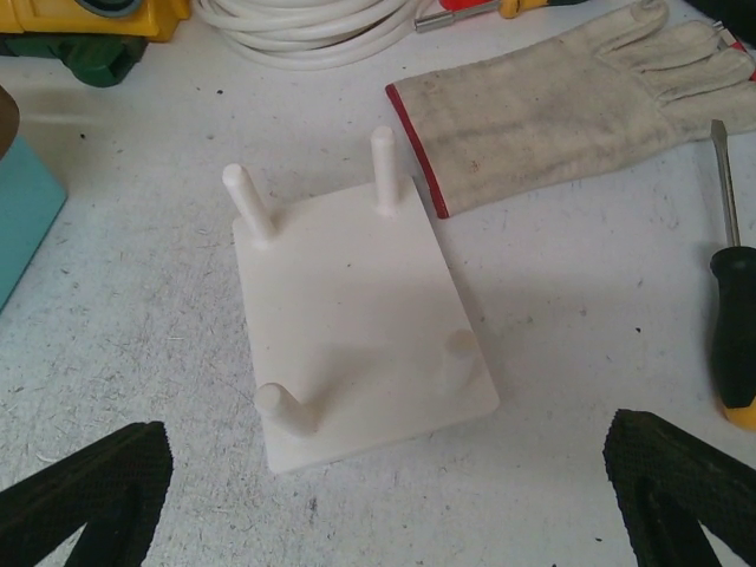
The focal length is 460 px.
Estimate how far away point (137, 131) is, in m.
0.357
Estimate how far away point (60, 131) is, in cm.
36.2
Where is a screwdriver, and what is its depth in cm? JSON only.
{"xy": [734, 265], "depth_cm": 24.7}
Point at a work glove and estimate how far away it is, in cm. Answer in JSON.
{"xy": [605, 95], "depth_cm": 31.2}
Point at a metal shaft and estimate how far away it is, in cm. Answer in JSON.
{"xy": [717, 126], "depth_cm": 29.7}
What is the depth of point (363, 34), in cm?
36.9
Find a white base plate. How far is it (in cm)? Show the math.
Position in the image: (352, 304)
Edge pixels: (251, 348), (456, 294)
Size in the image = √((456 − 251)² + (348 − 294)²) = 212 px
Actual size ≈ 11.7 cm
Distance = focal length × actual size ÷ size in the image = 460 × 11.7 ÷ 212 = 25.4 cm
